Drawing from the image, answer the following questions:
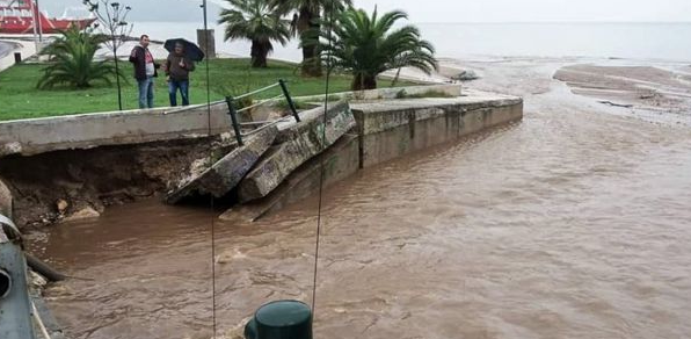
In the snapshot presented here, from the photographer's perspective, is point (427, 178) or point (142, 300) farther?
point (427, 178)

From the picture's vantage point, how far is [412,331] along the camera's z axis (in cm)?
623

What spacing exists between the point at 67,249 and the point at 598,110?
1732cm

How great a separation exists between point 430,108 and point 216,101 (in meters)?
4.89

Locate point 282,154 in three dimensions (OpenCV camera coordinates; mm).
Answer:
(-948, -217, 10135)

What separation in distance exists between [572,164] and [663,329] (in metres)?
7.78

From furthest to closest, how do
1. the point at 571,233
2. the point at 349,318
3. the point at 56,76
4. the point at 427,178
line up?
1. the point at 56,76
2. the point at 427,178
3. the point at 571,233
4. the point at 349,318

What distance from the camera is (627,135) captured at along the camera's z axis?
16913mm

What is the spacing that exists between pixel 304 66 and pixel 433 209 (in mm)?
12544

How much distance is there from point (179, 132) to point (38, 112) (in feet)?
8.54

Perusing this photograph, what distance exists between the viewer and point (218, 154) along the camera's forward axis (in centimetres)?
1066

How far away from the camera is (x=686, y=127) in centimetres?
1821

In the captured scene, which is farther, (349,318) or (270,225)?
(270,225)

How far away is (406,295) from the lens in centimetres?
709

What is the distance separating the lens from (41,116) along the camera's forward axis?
35.2 ft

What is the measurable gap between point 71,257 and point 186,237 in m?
1.47

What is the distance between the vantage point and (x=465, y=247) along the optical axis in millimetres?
8575

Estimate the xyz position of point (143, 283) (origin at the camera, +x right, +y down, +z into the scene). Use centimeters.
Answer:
(-224, 127, 748)

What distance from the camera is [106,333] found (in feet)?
20.5

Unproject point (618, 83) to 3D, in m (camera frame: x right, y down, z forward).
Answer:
(12.53, -3.96, 30.87)

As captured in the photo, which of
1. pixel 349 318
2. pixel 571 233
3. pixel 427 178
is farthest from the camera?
pixel 427 178

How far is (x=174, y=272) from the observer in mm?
7874

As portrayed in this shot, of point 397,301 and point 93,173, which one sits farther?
point 93,173
